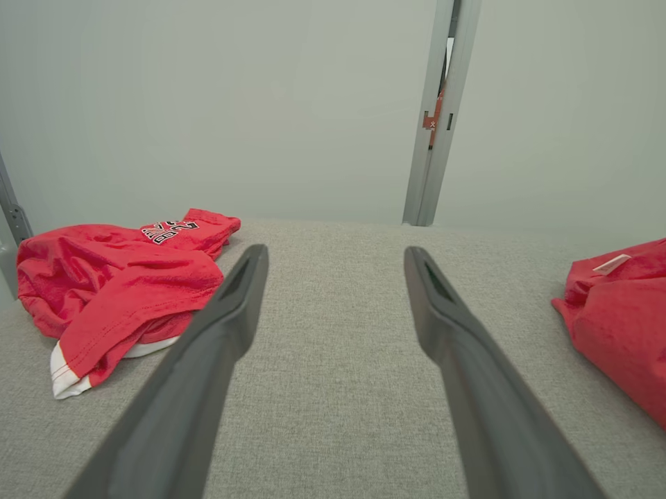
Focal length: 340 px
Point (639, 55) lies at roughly 25 in from the camera.
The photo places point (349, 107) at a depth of 27 in.
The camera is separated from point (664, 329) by 9 in.
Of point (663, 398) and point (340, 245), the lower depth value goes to point (663, 398).
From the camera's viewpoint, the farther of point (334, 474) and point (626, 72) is point (626, 72).
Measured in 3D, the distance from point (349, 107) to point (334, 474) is 26 in.
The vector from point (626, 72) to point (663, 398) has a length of 29 in.
